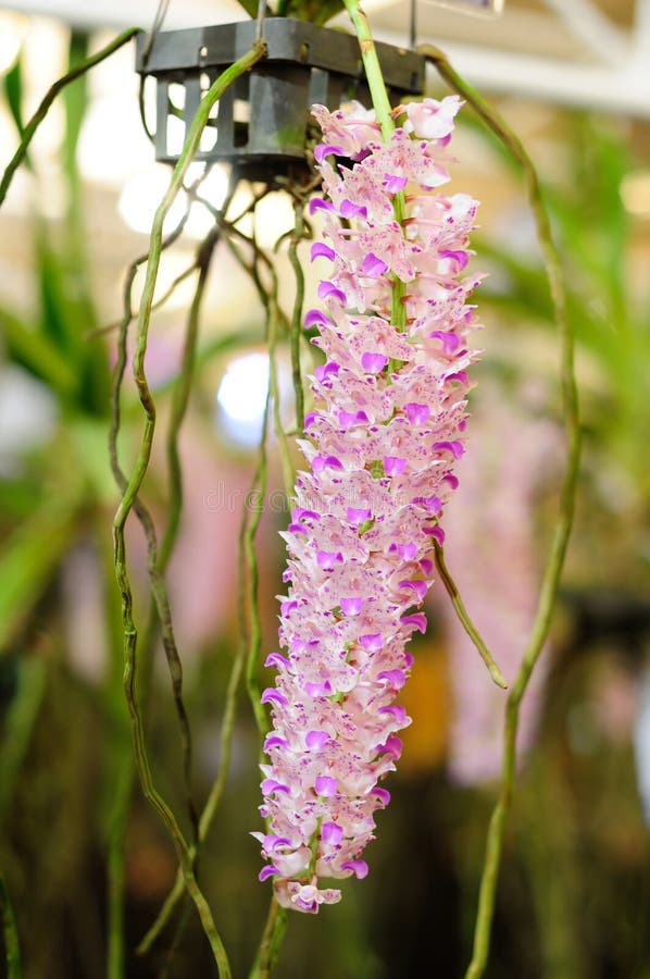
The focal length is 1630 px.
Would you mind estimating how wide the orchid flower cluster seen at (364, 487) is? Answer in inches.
Roughly 1.9 in.
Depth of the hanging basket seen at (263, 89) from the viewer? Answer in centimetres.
About 59.8 cm from the camera.
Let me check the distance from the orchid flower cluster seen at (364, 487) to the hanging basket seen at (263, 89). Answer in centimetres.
16.1 cm
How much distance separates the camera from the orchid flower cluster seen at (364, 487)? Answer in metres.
The orchid flower cluster seen at (364, 487) sits about 0.542 m away.
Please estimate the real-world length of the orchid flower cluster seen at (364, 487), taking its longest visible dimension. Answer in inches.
Probably 10.8 in.
